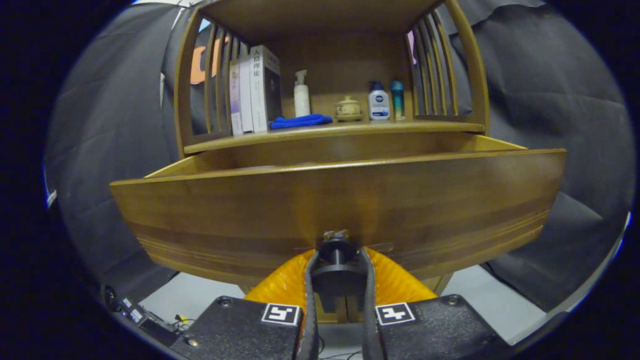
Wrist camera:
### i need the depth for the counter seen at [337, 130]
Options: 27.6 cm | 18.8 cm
27.6 cm

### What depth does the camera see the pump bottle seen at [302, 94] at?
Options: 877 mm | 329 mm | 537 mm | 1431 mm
537 mm

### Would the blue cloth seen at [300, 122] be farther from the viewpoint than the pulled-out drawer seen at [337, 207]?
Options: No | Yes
Yes

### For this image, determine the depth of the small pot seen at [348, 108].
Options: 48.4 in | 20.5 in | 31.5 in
20.5 in

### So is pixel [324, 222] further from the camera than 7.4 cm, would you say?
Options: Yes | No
Yes

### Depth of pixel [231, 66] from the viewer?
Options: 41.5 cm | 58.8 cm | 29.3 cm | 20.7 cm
41.5 cm

